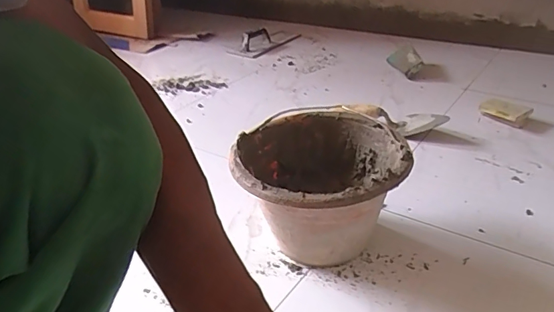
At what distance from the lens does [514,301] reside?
1.950ft

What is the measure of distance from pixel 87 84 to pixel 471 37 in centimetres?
162.8

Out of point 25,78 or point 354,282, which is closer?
point 25,78

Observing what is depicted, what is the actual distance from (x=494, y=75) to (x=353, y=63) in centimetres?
43.3

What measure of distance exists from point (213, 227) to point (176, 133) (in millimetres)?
92

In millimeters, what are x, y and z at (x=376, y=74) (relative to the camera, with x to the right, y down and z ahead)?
(308, -250, 1403)

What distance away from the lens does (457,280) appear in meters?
0.644

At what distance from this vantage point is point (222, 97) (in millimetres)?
1340

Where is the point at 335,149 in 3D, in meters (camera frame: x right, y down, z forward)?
(0.100, -0.011, 0.767)

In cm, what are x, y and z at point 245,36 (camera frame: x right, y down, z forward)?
(-10.5, -41.0, 162.0)

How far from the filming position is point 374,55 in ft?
4.971

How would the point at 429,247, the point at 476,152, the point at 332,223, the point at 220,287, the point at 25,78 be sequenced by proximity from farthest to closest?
the point at 476,152 > the point at 429,247 > the point at 332,223 > the point at 220,287 > the point at 25,78

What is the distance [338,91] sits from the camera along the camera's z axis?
127.2 centimetres

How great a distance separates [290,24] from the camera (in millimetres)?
1900

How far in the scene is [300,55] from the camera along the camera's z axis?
1550mm

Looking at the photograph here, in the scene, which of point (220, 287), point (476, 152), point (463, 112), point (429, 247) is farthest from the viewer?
point (463, 112)

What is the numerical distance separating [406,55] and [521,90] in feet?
1.129

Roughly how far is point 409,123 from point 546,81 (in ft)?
1.784

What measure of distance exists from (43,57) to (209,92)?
112.4 cm

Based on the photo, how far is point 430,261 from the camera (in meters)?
0.680

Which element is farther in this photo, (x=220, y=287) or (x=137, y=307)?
(x=137, y=307)

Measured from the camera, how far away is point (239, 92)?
1.346 meters
